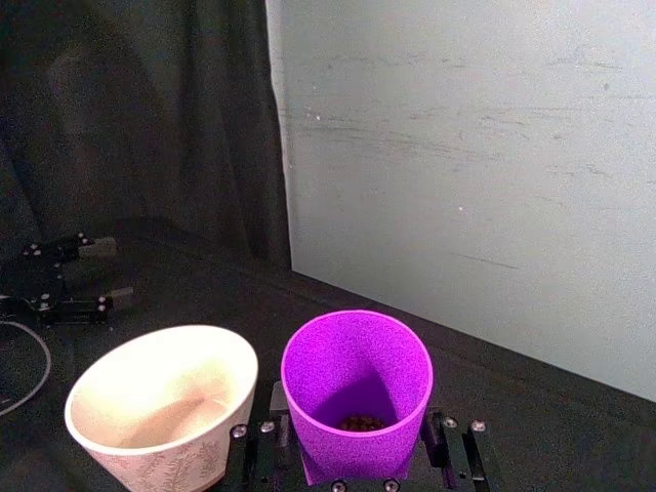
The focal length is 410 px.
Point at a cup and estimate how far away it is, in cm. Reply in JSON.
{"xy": [154, 410], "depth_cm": 34.9}
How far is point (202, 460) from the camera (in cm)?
26.8
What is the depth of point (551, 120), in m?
0.593
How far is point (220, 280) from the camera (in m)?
0.593
